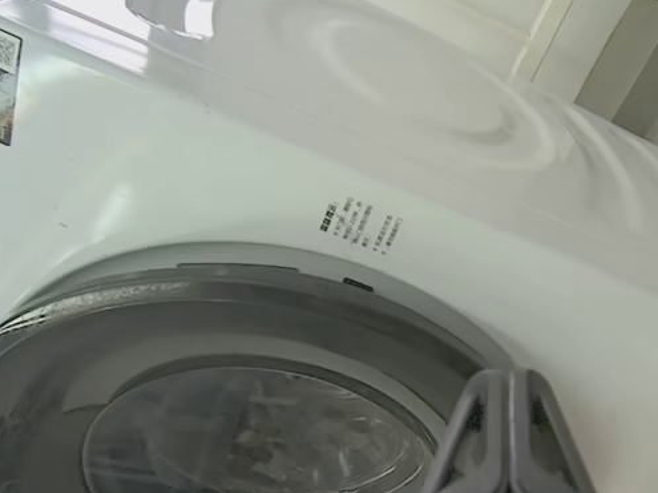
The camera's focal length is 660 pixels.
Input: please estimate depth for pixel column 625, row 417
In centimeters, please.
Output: Approx. 45.4 centimetres
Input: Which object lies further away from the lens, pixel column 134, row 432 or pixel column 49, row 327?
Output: Pixel column 134, row 432
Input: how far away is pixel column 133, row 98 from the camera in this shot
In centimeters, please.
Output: Approx. 40.3 centimetres
